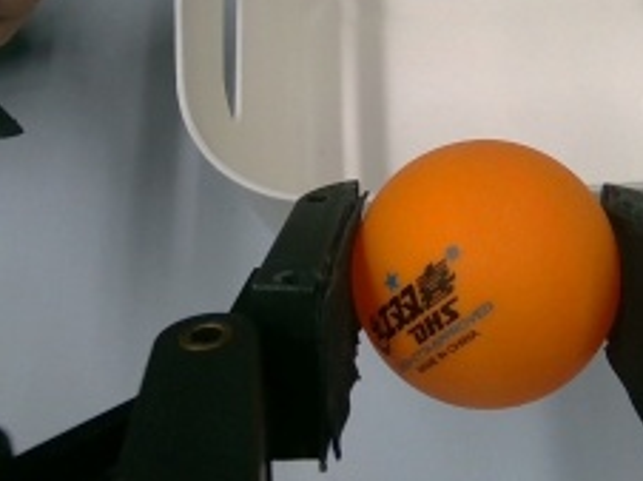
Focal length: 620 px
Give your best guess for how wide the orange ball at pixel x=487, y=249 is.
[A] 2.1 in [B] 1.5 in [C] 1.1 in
[B]
